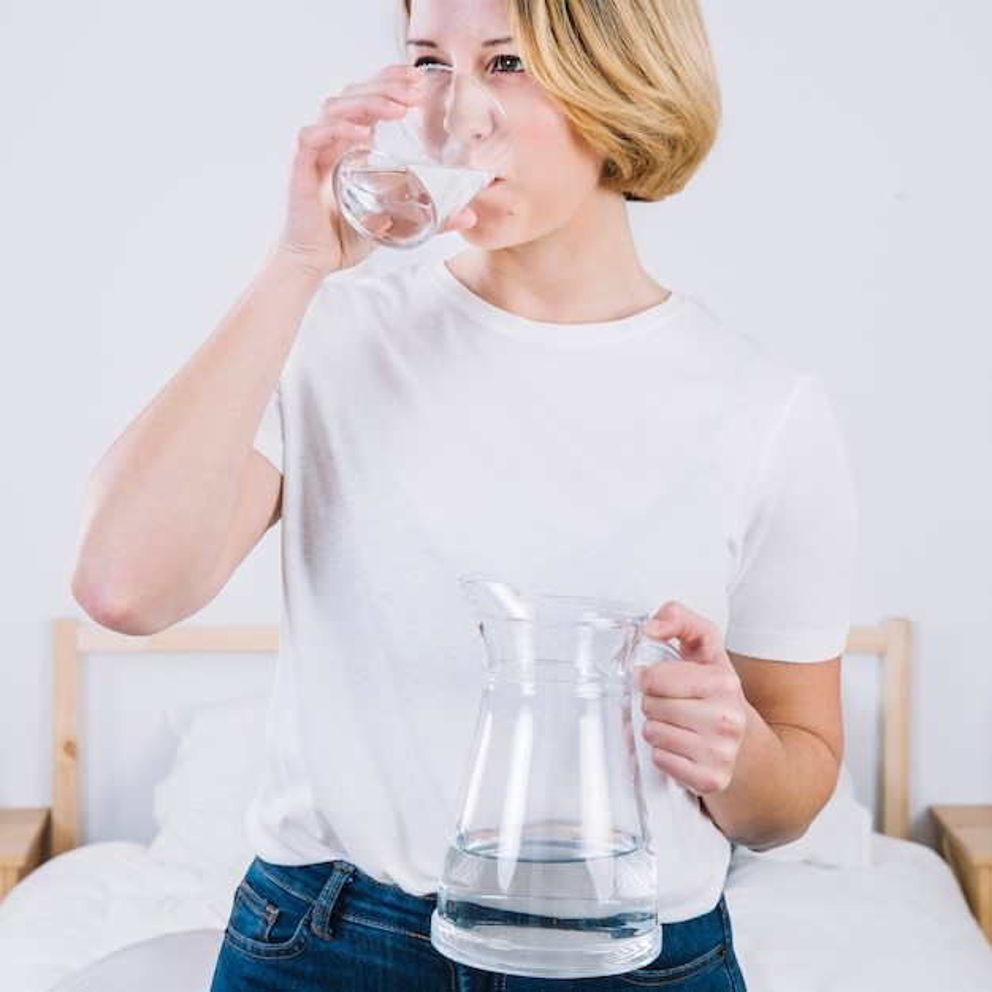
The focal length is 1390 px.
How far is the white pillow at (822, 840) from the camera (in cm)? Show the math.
Edge pixels: (736, 850), (872, 850)
Physical size ≈ 25.0 cm
Size in pixels = 872 - 736 = 136 px
Distance from the camera = focal length · physical size / size in pixels = 1390 · 25.0 / 136 = 255.5 cm
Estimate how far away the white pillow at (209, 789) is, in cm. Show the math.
Edge pixels: (255, 694), (229, 885)
Physical size ≈ 36.8 cm
Size in pixels = √((255 - 229)² + (885 - 694)²) = 193 px
Distance from the camera = focal length · physical size / size in pixels = 1390 · 36.8 / 193 = 265.0 cm
